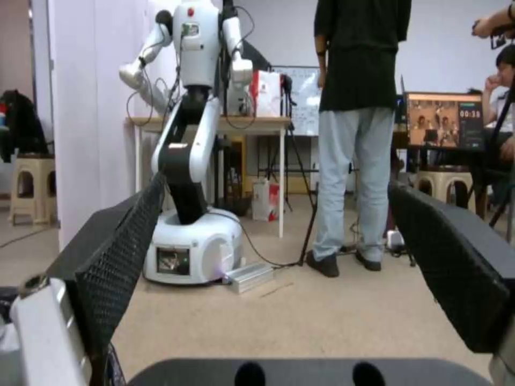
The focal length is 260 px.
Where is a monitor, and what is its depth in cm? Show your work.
Position in the image: (444, 121)
Endpoints: (443, 148), (445, 94)
Size in the image = √((445 - 443)² + (148 - 94)²) = 54 px
Physical size ≈ 34.7 cm
Depth = focal length × physical size / size in the image = 260 × 34.7 / 54 = 167.1 cm
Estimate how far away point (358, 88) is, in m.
1.192
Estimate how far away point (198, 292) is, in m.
1.157
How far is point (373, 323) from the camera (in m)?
0.952
